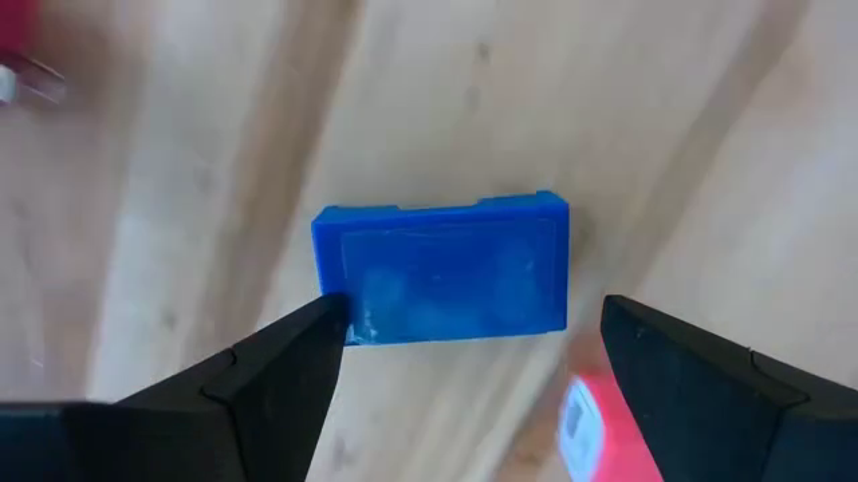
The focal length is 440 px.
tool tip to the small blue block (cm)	1.3
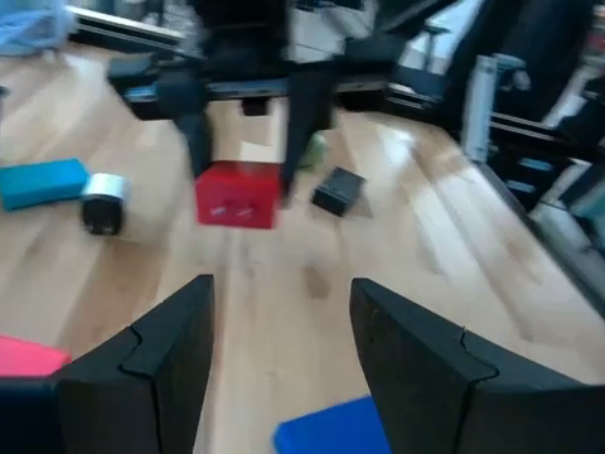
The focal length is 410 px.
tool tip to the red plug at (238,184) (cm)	11.3
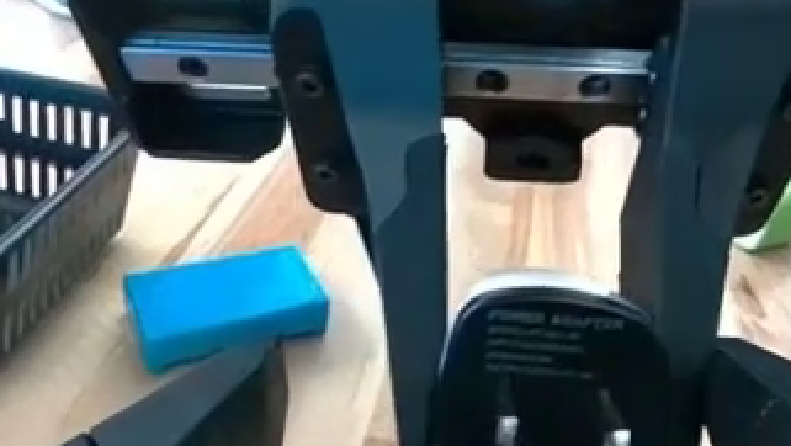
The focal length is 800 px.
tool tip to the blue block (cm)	17.5
